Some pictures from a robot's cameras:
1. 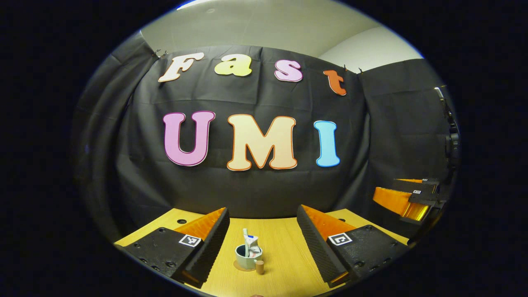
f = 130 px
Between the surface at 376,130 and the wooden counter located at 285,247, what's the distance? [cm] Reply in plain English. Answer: ~92.9 centimetres
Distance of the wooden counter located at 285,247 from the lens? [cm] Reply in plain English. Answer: The camera is 34.6 centimetres from the wooden counter located at 285,247.
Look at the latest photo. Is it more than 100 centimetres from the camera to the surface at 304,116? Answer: No
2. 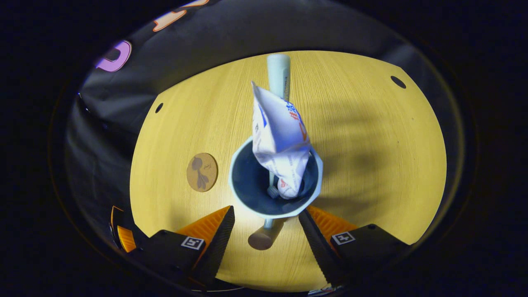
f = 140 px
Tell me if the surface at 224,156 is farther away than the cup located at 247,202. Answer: Yes
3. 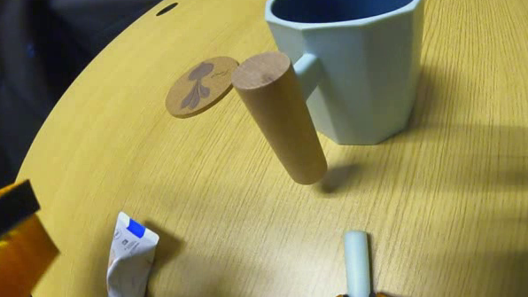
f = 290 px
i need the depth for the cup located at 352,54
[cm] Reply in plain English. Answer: Maybe 10.9 centimetres.
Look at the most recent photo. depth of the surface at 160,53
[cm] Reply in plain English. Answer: It's 37.6 centimetres away.
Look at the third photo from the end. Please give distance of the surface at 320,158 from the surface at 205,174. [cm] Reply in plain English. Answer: Just about 58.6 centimetres.
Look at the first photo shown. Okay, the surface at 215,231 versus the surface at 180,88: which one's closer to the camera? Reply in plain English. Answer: The surface at 215,231 is in front.
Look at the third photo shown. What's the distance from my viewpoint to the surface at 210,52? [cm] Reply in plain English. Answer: 31.2 centimetres, roughly.
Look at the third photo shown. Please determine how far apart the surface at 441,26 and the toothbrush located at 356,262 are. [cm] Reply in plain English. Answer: Close to 25.7 centimetres.
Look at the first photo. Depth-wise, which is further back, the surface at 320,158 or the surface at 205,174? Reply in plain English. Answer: I think the surface at 320,158.
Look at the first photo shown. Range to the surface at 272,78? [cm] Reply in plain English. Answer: That's 68.5 centimetres.
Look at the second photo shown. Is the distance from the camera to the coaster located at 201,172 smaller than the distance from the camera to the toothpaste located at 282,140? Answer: No
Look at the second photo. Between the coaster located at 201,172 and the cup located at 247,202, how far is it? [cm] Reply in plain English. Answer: I'd say 16.3 centimetres.
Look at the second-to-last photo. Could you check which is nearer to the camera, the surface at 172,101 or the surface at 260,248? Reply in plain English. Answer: The surface at 260,248, I think.
